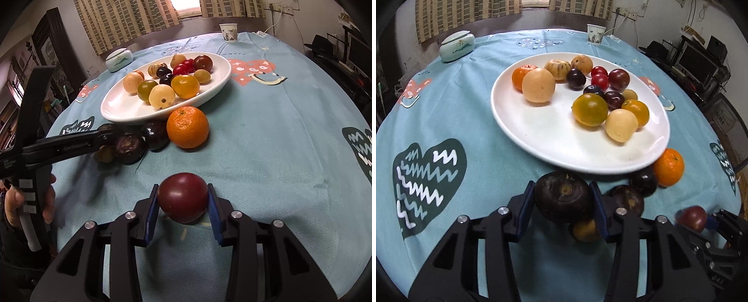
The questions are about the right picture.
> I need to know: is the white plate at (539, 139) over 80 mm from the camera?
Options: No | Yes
Yes
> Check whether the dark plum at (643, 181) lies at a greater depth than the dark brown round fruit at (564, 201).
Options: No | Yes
Yes
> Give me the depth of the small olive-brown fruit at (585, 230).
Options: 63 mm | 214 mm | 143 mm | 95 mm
95 mm
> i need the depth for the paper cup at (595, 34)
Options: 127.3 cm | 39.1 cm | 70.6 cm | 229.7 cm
39.1 cm
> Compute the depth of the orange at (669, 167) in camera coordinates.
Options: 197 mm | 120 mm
120 mm
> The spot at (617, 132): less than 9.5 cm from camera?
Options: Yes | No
No
